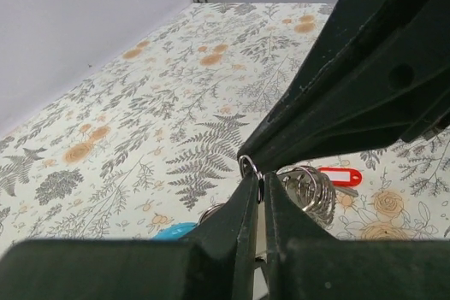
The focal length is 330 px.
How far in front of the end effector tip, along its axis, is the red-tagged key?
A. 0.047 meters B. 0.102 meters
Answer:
B
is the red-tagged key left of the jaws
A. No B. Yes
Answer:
A
